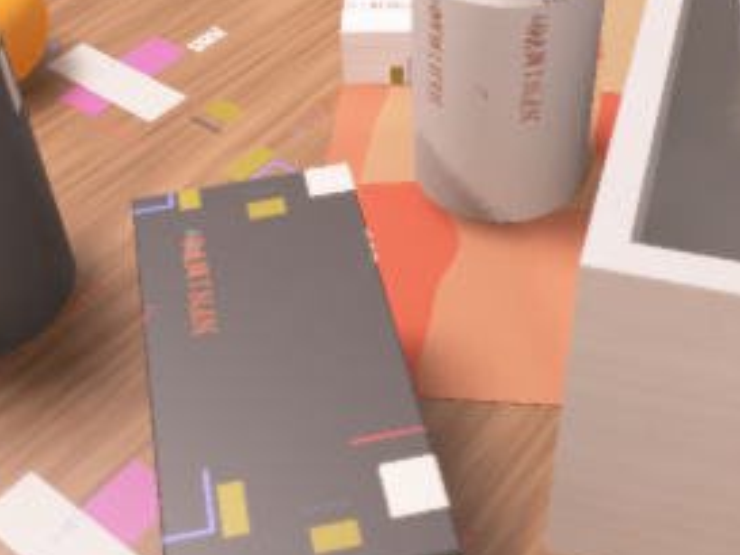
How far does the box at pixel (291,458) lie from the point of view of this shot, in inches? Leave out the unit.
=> 10.6
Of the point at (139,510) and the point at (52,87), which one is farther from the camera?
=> point at (52,87)
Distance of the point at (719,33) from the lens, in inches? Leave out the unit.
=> 19.6
